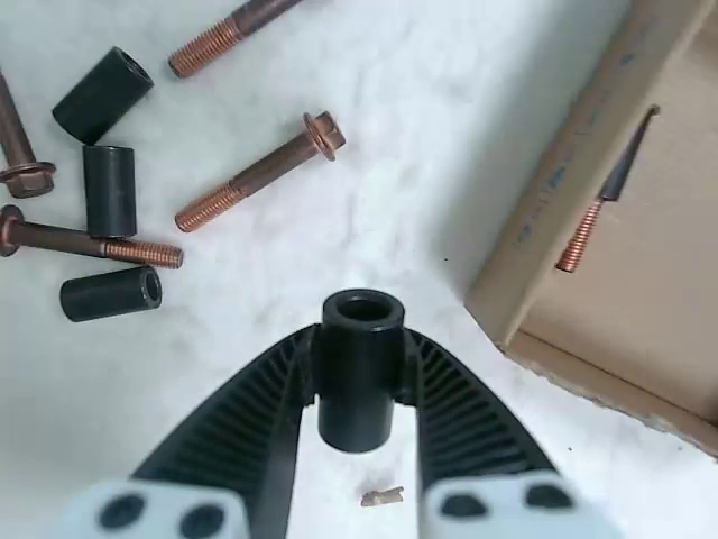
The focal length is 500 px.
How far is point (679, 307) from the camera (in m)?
0.219
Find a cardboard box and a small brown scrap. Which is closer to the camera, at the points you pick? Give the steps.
Cardboard box: pixel (561, 191), depth ≈ 17.7 cm
Small brown scrap: pixel (381, 494), depth ≈ 23.0 cm
Depths: 17.7 < 23.0
Answer: cardboard box
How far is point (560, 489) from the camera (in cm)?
7.8
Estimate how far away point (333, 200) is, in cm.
20.5
